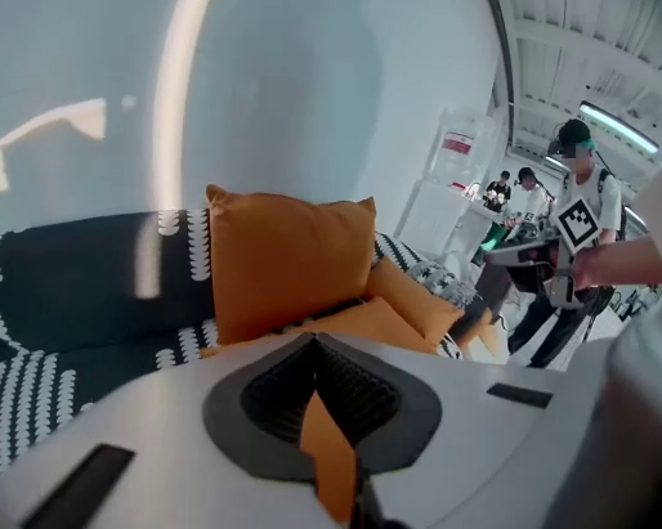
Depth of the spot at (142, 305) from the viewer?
I'd say 0.340 m.
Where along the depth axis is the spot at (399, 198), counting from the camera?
1.056 m, roughly.
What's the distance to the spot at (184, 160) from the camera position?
Close to 0.326 m.
